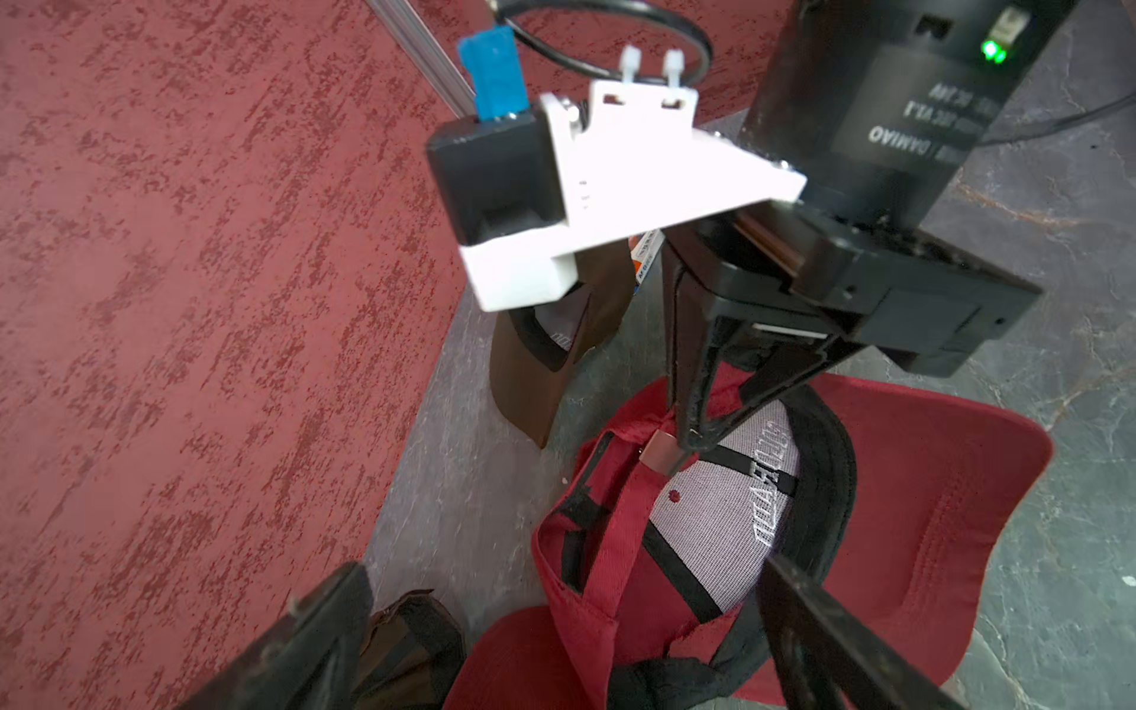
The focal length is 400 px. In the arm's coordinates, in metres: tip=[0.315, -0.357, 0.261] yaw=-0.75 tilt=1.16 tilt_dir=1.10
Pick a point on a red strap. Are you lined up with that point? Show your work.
Red strap: at (625, 531)
Where the gripper would land if lowered straight down: (742, 617)
Offset right in the image ≈ -0.027 m
Offset up in the image ≈ 0.031 m
Image right, in the arm's axes = (cos(yaw), sin(yaw)) = (cos(-0.75), sin(-0.75)) = (0.732, -0.682)
Image up, in the arm's axes = (-sin(yaw), cos(yaw)) = (0.682, 0.732)
Move = offset right × image right + offset up × image up = -0.027 × (0.732, -0.682) + 0.031 × (0.682, 0.732) = (0.001, 0.041) m
Goal = tip + move = (0.315, -0.357) + (0.001, 0.041) = (0.316, -0.316) m
Length of the move = √(0.001² + 0.041²) = 0.041 m
Lined up (within 0.02 m)? 0.041 ≥ 0.02, so no
